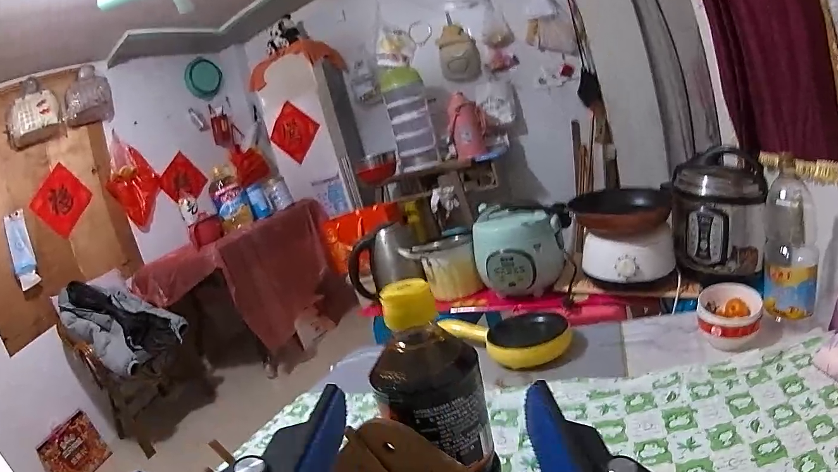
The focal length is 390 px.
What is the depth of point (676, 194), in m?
0.741
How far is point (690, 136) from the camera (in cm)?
165.1
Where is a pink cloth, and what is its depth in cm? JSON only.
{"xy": [275, 268], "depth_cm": 182.3}
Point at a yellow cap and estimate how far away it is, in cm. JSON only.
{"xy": [409, 302], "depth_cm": 23.8}
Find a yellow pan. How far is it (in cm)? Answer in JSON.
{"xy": [531, 339], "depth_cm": 63.9}
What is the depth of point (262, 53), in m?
2.466
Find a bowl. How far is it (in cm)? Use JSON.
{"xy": [725, 334], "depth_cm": 47.1}
